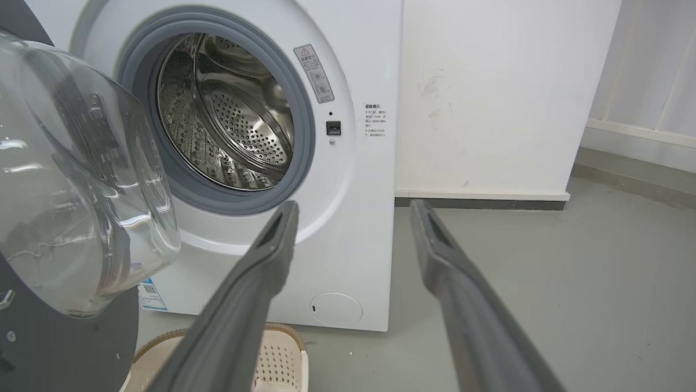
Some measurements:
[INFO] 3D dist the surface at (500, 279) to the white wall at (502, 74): 0.623 metres
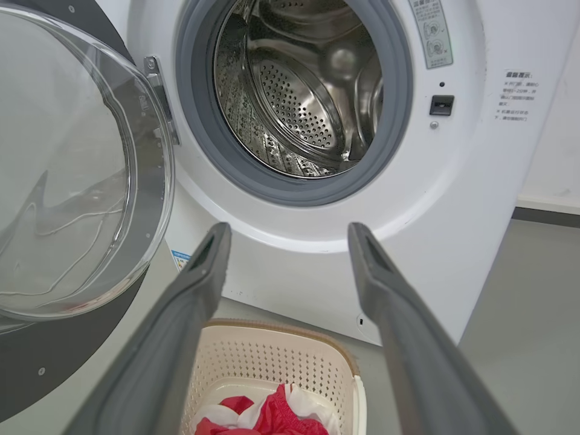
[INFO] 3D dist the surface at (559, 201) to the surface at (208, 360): 1.010 metres
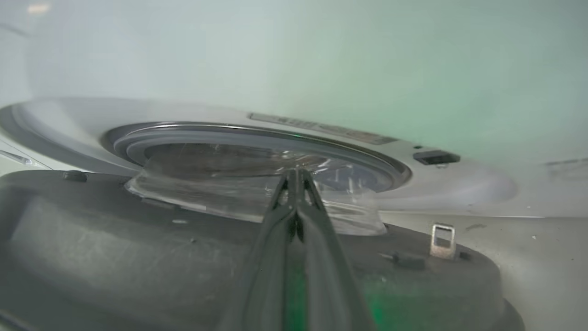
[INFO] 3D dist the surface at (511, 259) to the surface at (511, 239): 0.041 metres
